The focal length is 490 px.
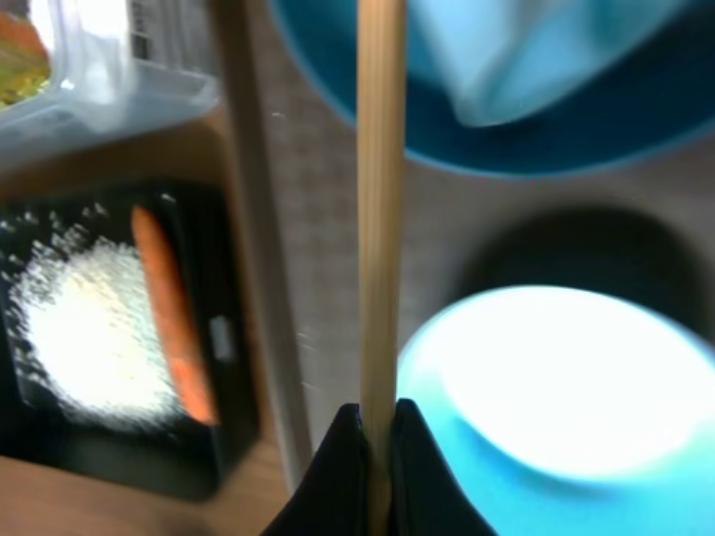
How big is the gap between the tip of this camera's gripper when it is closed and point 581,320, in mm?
136

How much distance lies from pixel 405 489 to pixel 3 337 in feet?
1.477

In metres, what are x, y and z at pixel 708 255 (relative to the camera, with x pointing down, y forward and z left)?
(-0.005, 0.178, -0.131)

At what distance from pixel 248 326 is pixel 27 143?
0.528 feet

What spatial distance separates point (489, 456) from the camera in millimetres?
223

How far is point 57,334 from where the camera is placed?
36.7 centimetres

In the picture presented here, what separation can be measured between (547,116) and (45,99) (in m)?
0.193

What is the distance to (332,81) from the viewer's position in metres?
0.183

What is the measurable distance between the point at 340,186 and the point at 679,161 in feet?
0.472

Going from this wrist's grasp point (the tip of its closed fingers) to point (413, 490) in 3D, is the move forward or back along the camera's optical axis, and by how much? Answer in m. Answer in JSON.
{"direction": "back", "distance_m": 0.034}

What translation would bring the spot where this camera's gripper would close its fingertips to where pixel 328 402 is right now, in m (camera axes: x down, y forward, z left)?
(0.040, 0.174, 0.017)

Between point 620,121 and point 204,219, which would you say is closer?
point 620,121

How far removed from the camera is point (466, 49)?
20.0 cm

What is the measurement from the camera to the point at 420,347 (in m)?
0.188

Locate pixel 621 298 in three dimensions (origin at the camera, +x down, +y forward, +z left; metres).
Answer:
(0.012, 0.193, -0.107)

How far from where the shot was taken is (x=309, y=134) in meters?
0.244

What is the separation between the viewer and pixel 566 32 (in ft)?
0.602

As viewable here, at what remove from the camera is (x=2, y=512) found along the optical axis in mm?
465

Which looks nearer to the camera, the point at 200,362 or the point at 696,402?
the point at 696,402

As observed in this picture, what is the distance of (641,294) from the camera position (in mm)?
190

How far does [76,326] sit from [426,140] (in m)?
0.304

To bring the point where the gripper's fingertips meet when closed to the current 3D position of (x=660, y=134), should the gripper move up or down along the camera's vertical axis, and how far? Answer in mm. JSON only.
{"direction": "up", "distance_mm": 73}

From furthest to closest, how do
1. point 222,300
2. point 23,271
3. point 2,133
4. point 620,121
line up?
point 23,271
point 222,300
point 2,133
point 620,121

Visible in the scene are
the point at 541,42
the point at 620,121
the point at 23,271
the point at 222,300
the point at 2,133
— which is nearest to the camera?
the point at 620,121

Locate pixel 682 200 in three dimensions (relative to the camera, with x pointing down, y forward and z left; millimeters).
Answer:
(-25, 178, -122)

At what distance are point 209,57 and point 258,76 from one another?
0.026m

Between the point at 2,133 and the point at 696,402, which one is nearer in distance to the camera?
the point at 696,402
